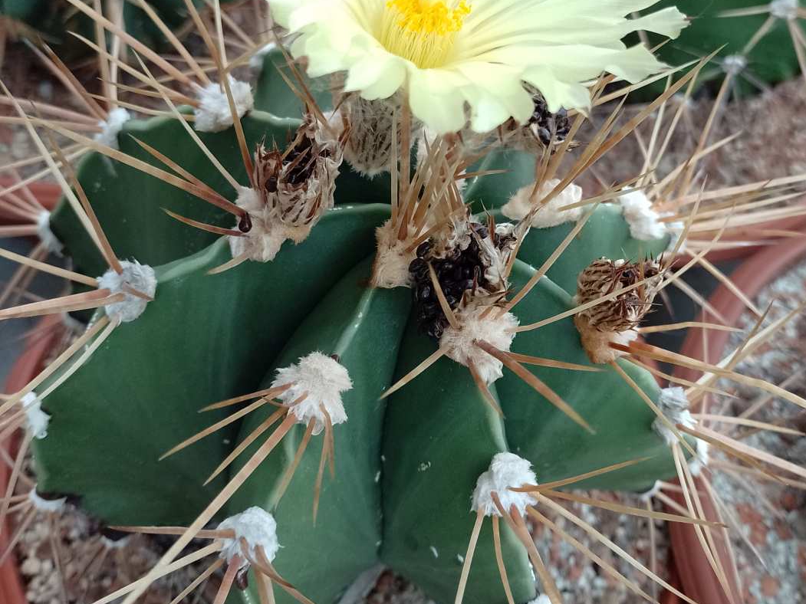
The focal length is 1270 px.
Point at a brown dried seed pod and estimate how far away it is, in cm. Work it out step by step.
Position in the image: (459, 270)
Endpoints: (416, 313), (511, 223)
Size in pixels = √((511 - 416)² + (313 - 223)²) = 131 px
True size ≈ 2.4 cm
Distance = focal length · true size / size in pixels = 1270 · 2.4 / 131 = 23.3 cm
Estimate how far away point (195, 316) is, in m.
0.25
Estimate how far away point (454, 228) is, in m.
0.23
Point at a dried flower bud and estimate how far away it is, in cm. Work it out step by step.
Position in the image: (287, 191)
Endpoints: (247, 255), (327, 129)
Size in pixels = √((327 - 247)² + (255 - 129)²) = 149 px
True size ≈ 2.7 cm
Distance = focal length · true size / size in pixels = 1270 · 2.7 / 149 = 23.0 cm
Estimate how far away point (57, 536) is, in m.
0.33
